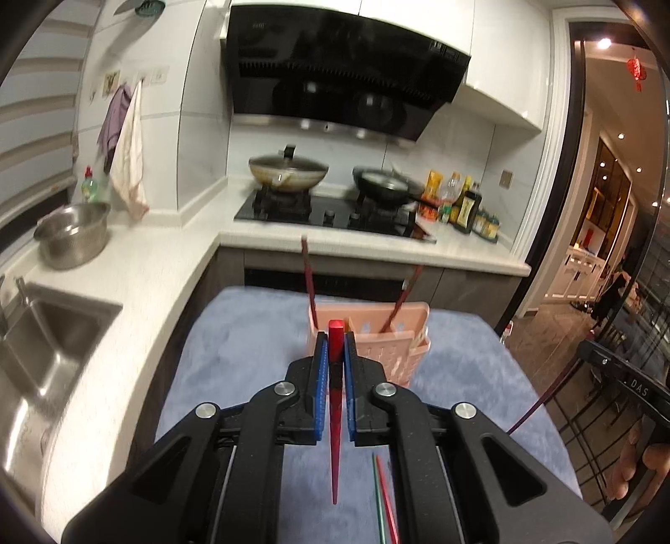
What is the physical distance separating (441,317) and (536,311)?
242.2 centimetres

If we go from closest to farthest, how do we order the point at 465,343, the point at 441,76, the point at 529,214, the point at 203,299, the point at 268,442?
the point at 268,442, the point at 465,343, the point at 203,299, the point at 441,76, the point at 529,214

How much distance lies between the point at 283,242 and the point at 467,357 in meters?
0.587

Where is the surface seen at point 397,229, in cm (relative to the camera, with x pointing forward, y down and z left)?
(98.3, -16.7, -24.2)

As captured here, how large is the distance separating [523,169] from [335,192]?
39.72 inches

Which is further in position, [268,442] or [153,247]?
[153,247]

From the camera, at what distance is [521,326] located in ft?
6.409

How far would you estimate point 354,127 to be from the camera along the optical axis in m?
1.060

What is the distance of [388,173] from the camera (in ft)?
3.351

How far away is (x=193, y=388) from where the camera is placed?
1.102 ft

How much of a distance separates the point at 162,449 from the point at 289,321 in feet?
1.603

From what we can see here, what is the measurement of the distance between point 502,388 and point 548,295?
2915 millimetres

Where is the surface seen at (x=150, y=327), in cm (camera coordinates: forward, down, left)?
(35.5, 9.6, 32.1)

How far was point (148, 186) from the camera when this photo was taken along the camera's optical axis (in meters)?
0.602

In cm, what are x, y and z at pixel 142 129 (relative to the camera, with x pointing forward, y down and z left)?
(50.6, -41.6, 56.6)

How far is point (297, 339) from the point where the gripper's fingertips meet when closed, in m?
0.369

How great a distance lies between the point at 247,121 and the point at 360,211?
0.687 metres

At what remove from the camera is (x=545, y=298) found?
2312mm

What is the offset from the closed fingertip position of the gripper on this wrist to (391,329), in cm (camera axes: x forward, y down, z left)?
(26.2, 5.7, -8.9)

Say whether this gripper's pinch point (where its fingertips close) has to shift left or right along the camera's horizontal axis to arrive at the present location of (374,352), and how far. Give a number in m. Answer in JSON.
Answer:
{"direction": "right", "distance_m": 0.052}

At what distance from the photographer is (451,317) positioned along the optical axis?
62.0cm

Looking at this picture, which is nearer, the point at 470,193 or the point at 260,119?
the point at 260,119

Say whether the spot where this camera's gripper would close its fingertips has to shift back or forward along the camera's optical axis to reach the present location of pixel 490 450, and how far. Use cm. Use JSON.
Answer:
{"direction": "back", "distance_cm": 8.5}

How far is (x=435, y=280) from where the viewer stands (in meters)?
0.930

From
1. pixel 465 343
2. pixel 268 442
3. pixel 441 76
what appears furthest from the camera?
pixel 441 76

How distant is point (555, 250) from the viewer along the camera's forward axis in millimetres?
1706

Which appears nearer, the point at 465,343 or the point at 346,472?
the point at 346,472
